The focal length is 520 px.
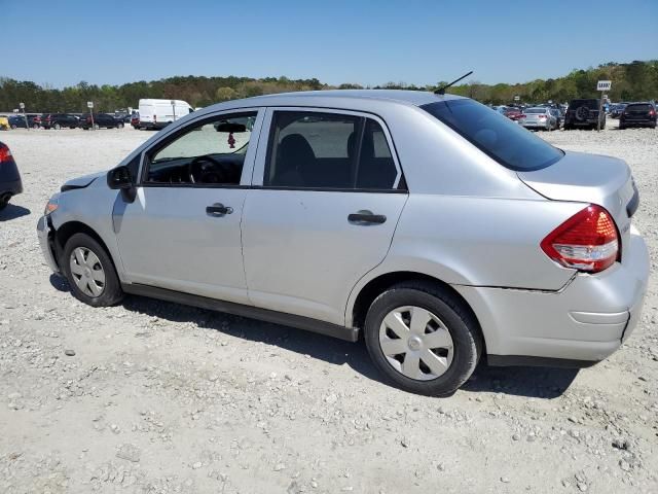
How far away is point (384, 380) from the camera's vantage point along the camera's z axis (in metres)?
3.42

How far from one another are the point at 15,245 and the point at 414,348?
5.91 meters

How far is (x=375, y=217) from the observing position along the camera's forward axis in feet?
9.95

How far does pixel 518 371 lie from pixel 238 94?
7916cm

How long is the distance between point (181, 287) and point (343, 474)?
204 cm

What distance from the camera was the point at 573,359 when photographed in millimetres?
2820

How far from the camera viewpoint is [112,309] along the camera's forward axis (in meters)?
4.68

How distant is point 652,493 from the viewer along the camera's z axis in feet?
7.89

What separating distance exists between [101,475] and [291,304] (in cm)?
148

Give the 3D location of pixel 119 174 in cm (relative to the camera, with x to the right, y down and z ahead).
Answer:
(-162, -56, 404)

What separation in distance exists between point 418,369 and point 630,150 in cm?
1664

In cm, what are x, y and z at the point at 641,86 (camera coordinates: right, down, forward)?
(4449, -2280, 7438)

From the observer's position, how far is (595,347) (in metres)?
2.72

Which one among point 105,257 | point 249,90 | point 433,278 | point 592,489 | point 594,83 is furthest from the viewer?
point 594,83

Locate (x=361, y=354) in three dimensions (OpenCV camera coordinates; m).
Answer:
(0.24, 0.79, 3.82)

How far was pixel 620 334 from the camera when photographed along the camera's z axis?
2.71 meters

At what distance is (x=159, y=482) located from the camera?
259 cm

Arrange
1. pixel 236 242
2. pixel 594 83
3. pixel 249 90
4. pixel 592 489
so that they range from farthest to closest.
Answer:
pixel 594 83, pixel 249 90, pixel 236 242, pixel 592 489

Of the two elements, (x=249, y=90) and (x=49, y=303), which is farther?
(x=249, y=90)

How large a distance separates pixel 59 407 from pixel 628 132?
29.2 m

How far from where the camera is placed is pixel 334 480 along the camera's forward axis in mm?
2588

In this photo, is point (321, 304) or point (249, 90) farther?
point (249, 90)

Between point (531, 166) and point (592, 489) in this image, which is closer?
point (592, 489)
